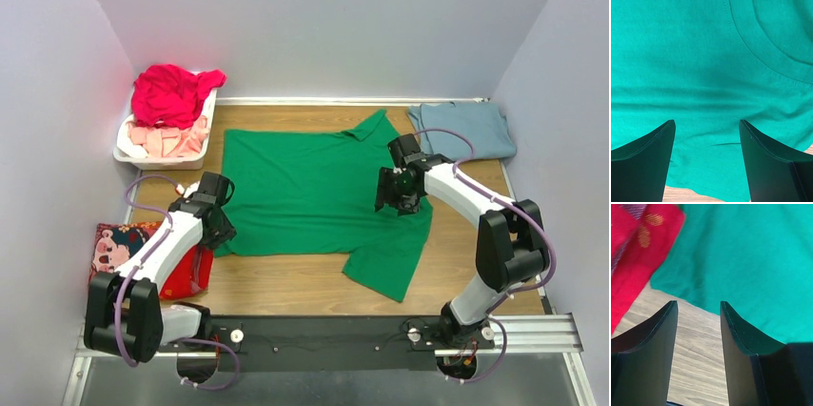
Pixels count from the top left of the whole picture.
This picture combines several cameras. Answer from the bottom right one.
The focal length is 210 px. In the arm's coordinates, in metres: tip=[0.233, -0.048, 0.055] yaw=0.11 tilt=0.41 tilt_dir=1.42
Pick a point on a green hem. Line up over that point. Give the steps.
Green hem: at (695, 299)
Spot straight below the gripper: (694, 278)
Offset right in the image ≈ 0.000 m
Offset up in the image ≈ -0.023 m
Image right, in the arm's axes = (cos(yaw), sin(yaw)) = (cos(0.11), sin(0.11)) = (0.994, 0.110)
Image up, in the arm's axes = (-sin(yaw), cos(yaw)) = (-0.110, 0.994)
Move = offset right × image right + offset up × image up = 0.000 × (0.994, 0.110) + (-0.023) × (-0.110, 0.994) = (0.003, -0.023) m
New position = tip + move = (0.233, -0.048) + (0.003, -0.023) = (0.236, -0.071) m
Distance to move = √(0.003² + (-0.023)²) = 0.023 m
Lined up before moving (within 0.02 m)? 0.023 ≥ 0.02, so no
